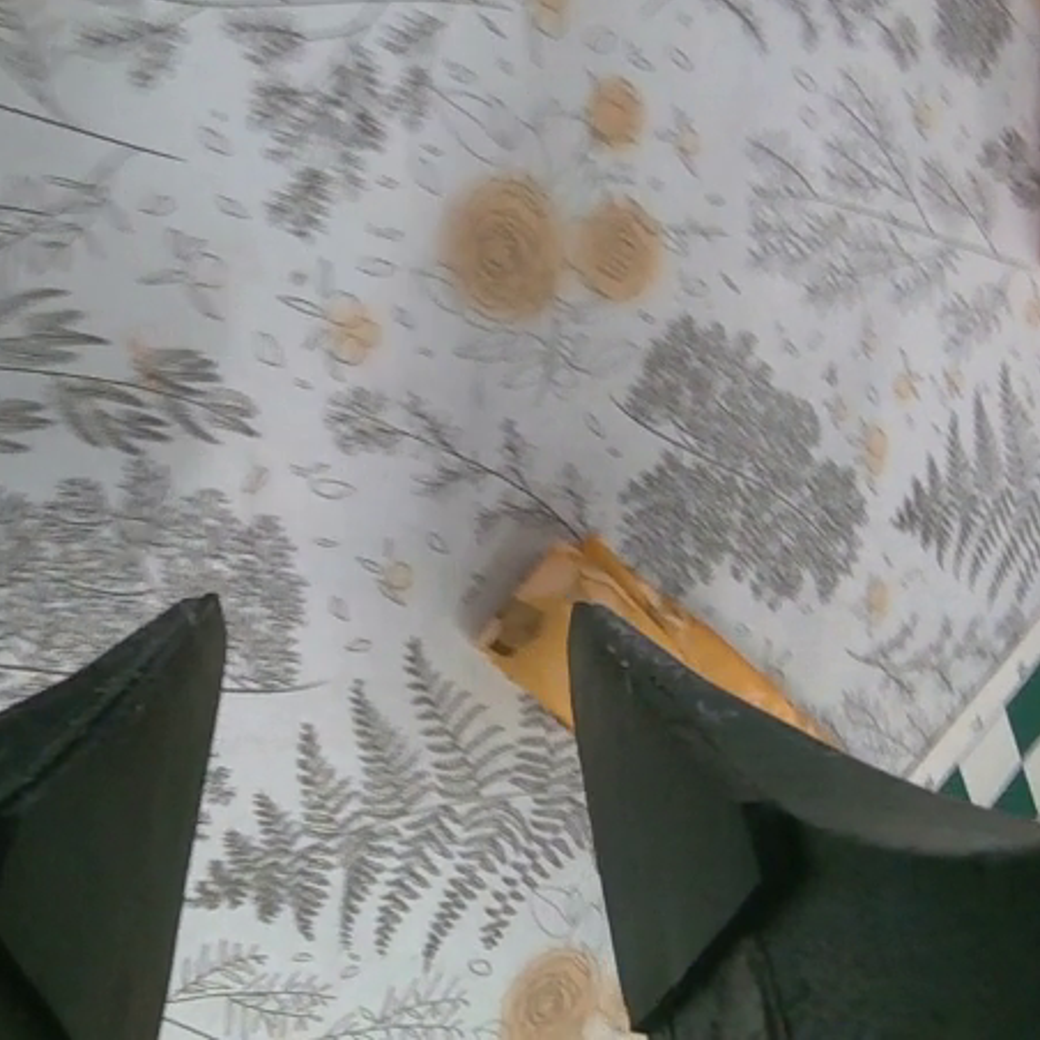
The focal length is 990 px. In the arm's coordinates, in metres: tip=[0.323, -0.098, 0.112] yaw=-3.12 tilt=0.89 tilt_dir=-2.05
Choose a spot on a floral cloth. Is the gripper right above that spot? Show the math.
Floral cloth: pixel (281, 270)
Where the gripper would land: (179, 531)
Error right in the image ≈ 0.026 m
Error up in the image ≈ 0.062 m
Image right, in the arm's axes = (cos(yaw), sin(yaw)) = (cos(-3.12), sin(-3.12)) = (-1.000, -0.022)
Image up, in the arm's axes = (-sin(yaw), cos(yaw)) = (0.022, -1.000)
Move = error right * image right + error up * image up = 0.026 * (-1.000, -0.022) + 0.062 * (0.022, -1.000) = (-0.025, -0.063) m
New position = tip + move = (0.323, -0.098) + (-0.025, -0.063) = (0.298, -0.161) m
Length of the move = sqrt((-0.025)^2 + (-0.063)^2) = 0.068 m
Lined up (within 0.02 m)? 0.068 >= 0.02, so no
